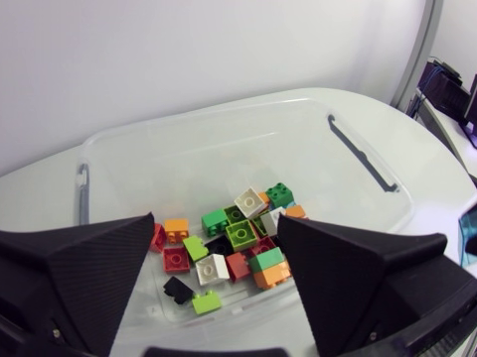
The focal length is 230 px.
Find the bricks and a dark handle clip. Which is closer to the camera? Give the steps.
Bricks: pixel (239, 238), depth ≈ 26.7 cm
Dark handle clip: pixel (361, 153), depth ≈ 21.2 cm
Compare the depths: 21.2 < 26.7
Closer to the camera: dark handle clip
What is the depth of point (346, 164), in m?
0.23
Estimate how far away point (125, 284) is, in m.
0.07
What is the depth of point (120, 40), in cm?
35.4
